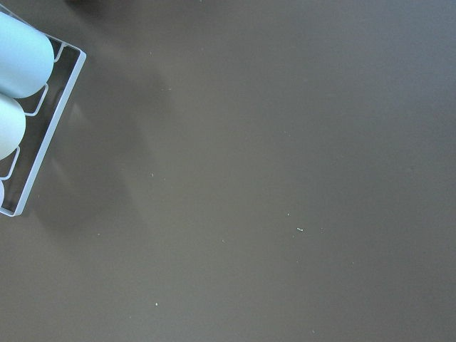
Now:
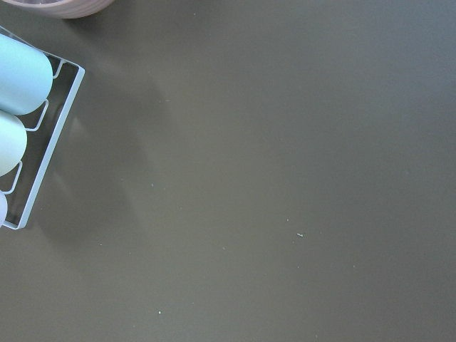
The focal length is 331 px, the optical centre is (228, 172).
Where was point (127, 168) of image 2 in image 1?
[128, 157]
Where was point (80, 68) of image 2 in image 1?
[81, 52]
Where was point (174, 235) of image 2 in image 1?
[173, 226]
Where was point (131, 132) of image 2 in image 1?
[132, 121]
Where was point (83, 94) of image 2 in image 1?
[84, 79]
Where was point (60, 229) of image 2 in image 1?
[57, 217]
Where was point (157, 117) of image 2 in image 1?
[159, 105]
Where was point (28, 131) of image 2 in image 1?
[27, 115]
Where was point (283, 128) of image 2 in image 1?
[288, 121]
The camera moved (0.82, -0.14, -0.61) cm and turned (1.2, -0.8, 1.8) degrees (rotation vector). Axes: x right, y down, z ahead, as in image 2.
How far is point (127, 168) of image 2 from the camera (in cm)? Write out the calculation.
Match in image 1: (128, 157)
Lens distortion: small
Without the rotation = (128, 157) rotated by (-1.2, 0.8, -1.8) degrees = (133, 167)
Shift in x = 133 − 127 = 6 px, too small to triangulate
Depth ≈ 42.8 cm
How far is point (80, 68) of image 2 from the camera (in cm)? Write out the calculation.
Match in image 1: (81, 52)
Lens distortion: small
Without the rotation = (81, 52) rotated by (-1.2, 0.8, -1.8) degrees = (84, 65)
Shift in x = 84 − 80 = 4 px, too small to triangulate
Depth ≈ 42.4 cm
